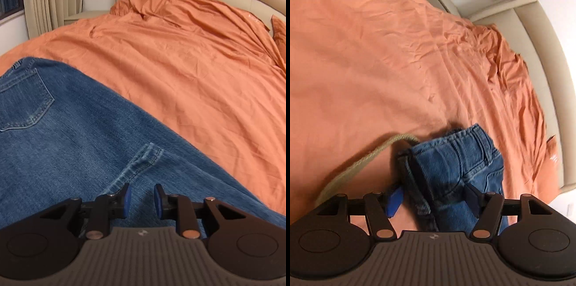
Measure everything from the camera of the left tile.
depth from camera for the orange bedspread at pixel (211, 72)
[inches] 14.1in.
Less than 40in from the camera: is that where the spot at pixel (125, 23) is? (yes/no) Yes.
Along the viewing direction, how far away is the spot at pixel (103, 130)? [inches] 8.9in.
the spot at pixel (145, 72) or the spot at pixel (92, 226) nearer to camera The spot at pixel (92, 226).
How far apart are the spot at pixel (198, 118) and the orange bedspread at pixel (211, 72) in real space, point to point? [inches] 7.4in.
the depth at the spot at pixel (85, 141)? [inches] 8.5in.
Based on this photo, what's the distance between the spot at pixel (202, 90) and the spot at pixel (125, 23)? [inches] 19.5in.
